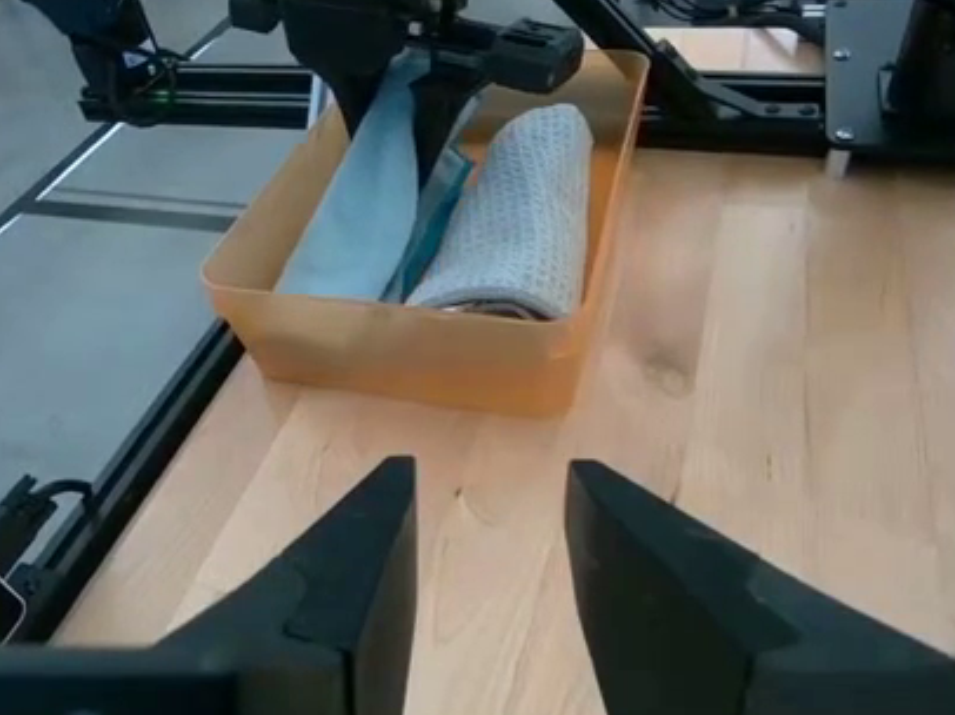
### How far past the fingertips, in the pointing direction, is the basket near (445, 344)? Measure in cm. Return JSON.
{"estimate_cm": 22.3}

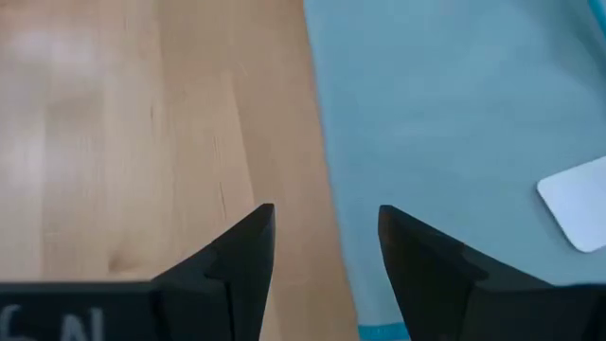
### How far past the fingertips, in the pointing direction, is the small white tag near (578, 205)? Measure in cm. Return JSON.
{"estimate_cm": 2.8}

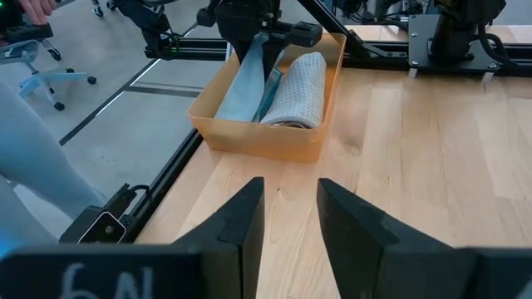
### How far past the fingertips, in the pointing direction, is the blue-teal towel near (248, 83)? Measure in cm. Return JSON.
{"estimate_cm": 30.2}

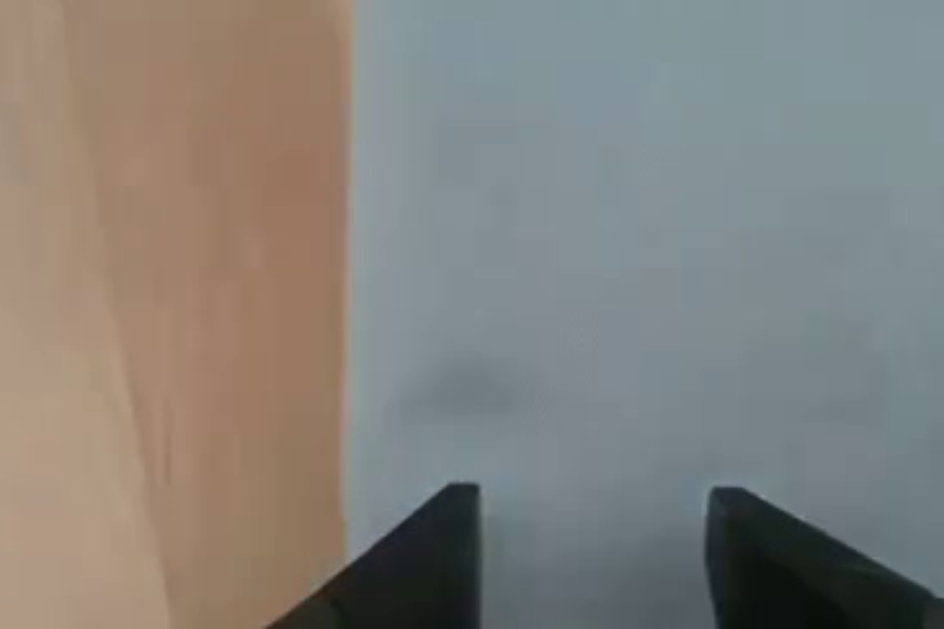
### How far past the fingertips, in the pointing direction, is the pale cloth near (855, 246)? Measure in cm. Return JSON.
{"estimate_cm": 2.7}

